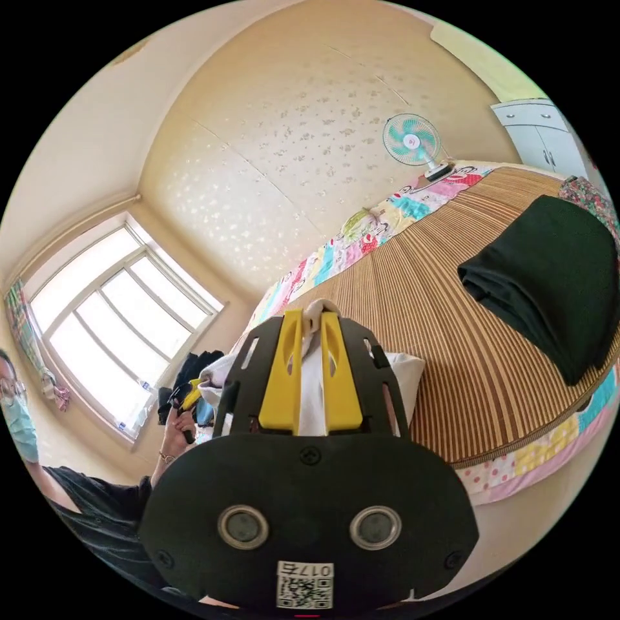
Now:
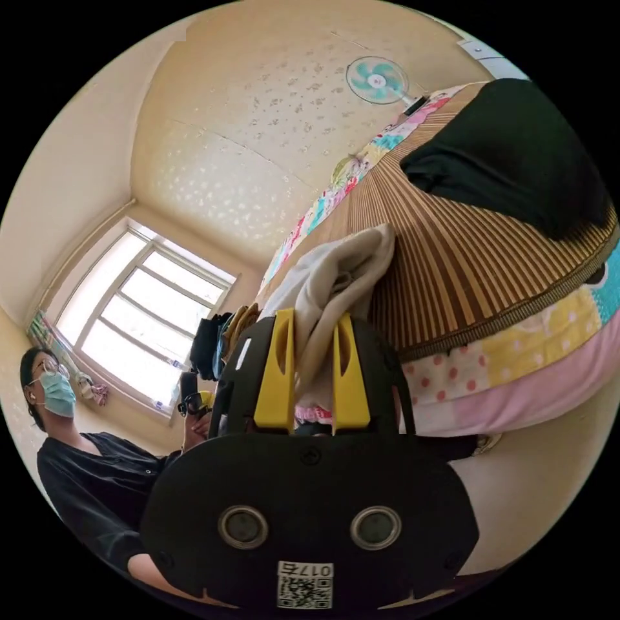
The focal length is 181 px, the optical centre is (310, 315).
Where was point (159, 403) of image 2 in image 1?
[122, 424]
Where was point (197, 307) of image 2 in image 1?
[177, 328]
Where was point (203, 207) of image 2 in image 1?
[206, 225]
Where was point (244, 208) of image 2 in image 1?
[247, 237]
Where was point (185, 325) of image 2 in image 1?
[161, 346]
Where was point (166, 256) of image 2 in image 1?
[156, 266]
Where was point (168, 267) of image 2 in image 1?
[155, 278]
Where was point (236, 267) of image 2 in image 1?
[225, 295]
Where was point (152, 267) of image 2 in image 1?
[139, 273]
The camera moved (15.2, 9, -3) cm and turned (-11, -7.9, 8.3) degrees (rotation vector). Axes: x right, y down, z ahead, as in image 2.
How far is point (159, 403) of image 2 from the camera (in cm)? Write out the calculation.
Same point in image 1: (122, 424)
Lens distortion: too large to triangulate
Depth by eye ≈ 138.9 cm
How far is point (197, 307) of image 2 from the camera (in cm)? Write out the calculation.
Same point in image 1: (177, 328)
Lens distortion: too large to triangulate
Depth by eye ≈ 201.6 cm
